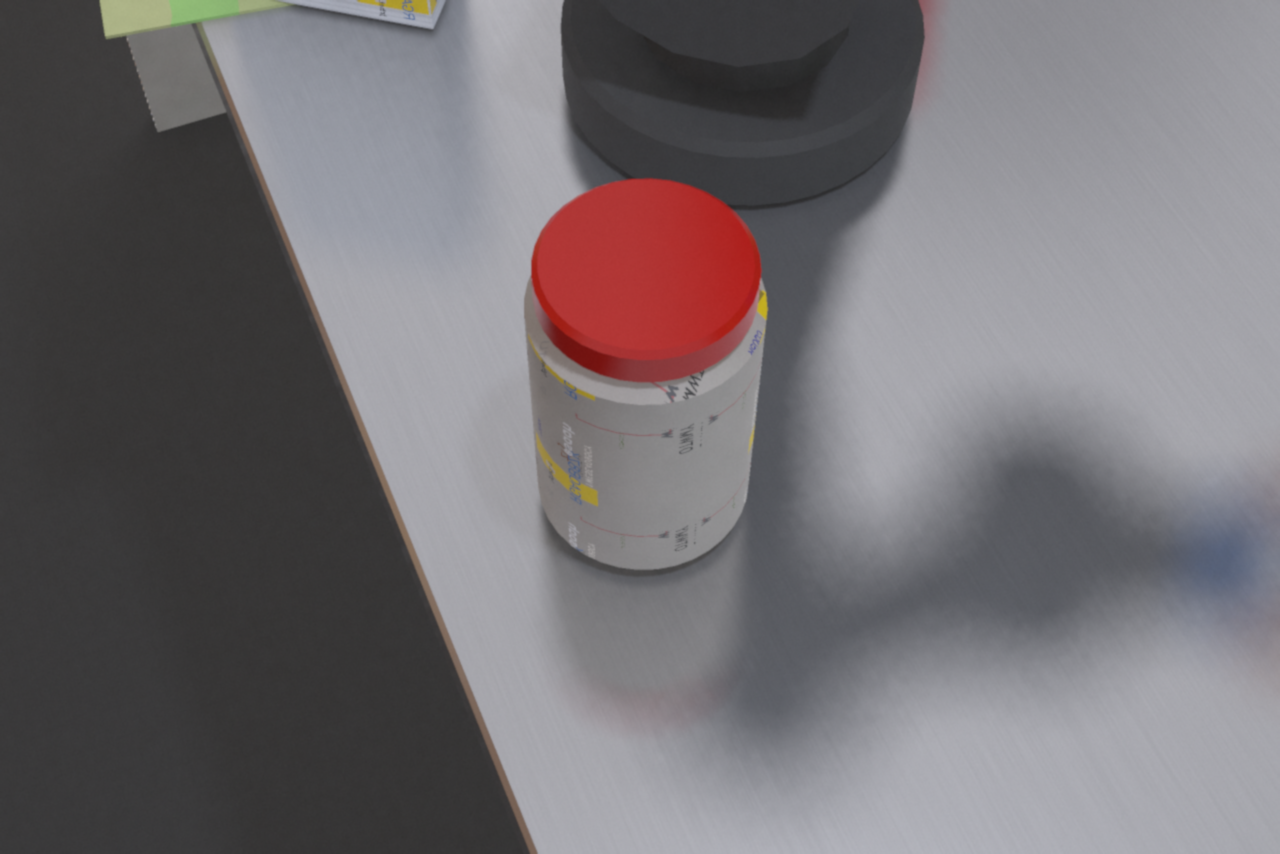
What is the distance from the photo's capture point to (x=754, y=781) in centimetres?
55.1

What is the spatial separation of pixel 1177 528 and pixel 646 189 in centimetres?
22.5

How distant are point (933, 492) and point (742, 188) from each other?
0.464ft

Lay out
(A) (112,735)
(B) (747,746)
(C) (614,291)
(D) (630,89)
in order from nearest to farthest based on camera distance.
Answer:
(C) (614,291), (B) (747,746), (D) (630,89), (A) (112,735)

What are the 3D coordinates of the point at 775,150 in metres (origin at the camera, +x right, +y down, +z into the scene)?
(0.050, -0.102, 0.652)

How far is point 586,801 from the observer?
1.796 feet

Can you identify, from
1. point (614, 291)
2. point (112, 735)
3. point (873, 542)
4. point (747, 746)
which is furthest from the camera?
point (112, 735)

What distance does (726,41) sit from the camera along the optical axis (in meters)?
0.62

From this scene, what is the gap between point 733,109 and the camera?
660 mm

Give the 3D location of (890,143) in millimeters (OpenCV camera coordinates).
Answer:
(98, -111, 689)

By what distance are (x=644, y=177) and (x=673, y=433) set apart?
0.618 feet

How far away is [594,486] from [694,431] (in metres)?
0.04

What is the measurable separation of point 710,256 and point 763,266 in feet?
0.52

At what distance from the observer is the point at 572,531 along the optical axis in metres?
0.58

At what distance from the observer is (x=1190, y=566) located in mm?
594

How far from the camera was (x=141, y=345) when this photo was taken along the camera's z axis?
5.025 ft

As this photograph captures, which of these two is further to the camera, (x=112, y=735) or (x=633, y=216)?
(x=112, y=735)

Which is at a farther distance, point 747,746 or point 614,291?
point 747,746

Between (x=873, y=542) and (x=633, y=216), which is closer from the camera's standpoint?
(x=633, y=216)

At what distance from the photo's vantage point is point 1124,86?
71.6cm

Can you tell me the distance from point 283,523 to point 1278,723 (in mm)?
1002

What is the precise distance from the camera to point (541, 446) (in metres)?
0.56

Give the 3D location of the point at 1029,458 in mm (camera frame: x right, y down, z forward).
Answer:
(136, 11, 617)
